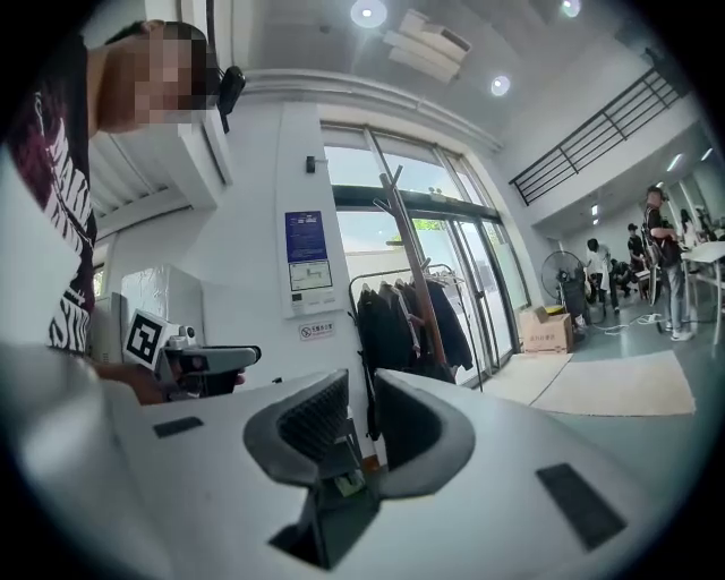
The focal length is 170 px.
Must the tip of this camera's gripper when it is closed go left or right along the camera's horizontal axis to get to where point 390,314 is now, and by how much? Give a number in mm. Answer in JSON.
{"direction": "right", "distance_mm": 181}

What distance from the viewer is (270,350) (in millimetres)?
1039

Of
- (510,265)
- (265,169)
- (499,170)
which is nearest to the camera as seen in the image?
(265,169)

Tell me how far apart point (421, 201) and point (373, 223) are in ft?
2.78

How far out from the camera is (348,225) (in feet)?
6.01

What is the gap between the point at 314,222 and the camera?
4.339ft

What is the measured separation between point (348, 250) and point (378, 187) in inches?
38.09

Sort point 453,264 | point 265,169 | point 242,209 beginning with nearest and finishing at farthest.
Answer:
point 242,209
point 265,169
point 453,264

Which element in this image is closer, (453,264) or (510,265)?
(453,264)

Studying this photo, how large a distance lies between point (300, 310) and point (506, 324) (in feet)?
9.77

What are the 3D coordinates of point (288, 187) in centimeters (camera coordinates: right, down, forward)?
(-66.6, -90.9, 134.2)

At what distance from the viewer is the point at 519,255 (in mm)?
2654

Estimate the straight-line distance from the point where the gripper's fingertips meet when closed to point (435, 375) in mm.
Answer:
402

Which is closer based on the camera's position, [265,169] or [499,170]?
[265,169]

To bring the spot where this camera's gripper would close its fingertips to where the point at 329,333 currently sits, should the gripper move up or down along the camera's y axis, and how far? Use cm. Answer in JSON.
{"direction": "down", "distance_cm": 26.7}

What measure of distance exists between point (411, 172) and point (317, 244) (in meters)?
2.37

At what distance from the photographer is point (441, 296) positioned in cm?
115.4

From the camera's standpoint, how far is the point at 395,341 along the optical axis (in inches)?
39.97

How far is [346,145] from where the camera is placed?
7.409ft

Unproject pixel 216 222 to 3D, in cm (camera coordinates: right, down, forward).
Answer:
(-119.6, -54.1, 110.7)

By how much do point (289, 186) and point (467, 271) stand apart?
92.00 inches

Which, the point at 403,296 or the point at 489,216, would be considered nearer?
the point at 403,296

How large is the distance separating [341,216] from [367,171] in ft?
3.29

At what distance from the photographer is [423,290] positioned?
0.50 m

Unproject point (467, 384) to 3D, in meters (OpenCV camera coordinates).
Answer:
(1.280, 1.177, 1.737)

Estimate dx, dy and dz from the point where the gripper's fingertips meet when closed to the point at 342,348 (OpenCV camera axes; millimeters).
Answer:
(-132, 373, 1063)

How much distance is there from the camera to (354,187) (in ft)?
6.04
